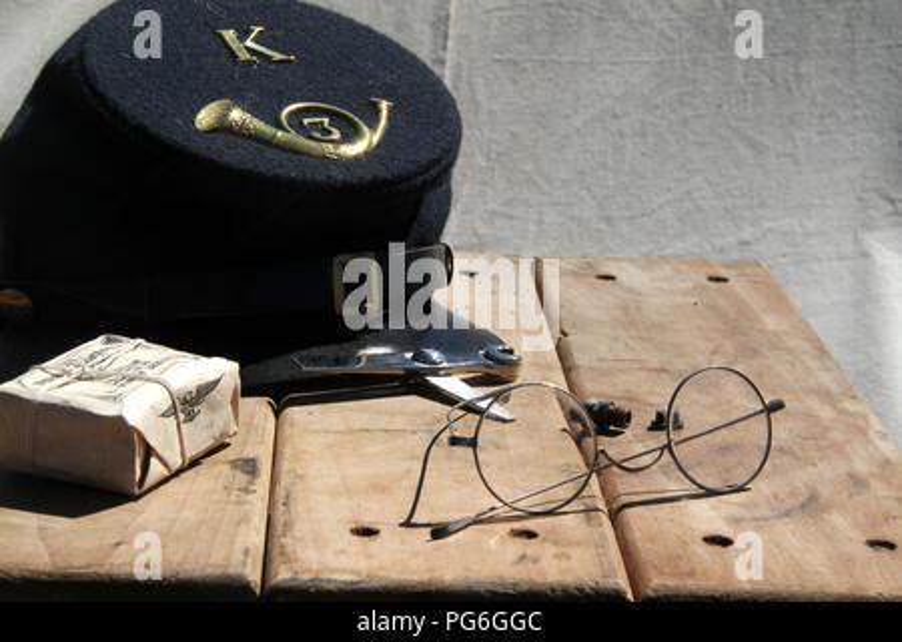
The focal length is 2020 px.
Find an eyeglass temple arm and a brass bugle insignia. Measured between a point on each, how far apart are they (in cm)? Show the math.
Eyeglass temple arm: at (425, 468), depth ≈ 68.3 cm
Brass bugle insignia: at (291, 137), depth ≈ 73.4 cm
Difference across the image ≈ 12.7 cm
Depth difference = 73.4 - 68.3 = 5.1 cm
Total distance = √(difference across the image² + depth difference²) = √(12.7² + 5.1²) = 13.7 cm
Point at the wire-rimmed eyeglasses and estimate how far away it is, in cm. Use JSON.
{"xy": [690, 430], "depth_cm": 73.1}
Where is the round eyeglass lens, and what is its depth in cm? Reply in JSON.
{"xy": [536, 448], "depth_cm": 71.0}
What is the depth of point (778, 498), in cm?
68.9
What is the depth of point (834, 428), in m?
0.751
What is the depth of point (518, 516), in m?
0.661
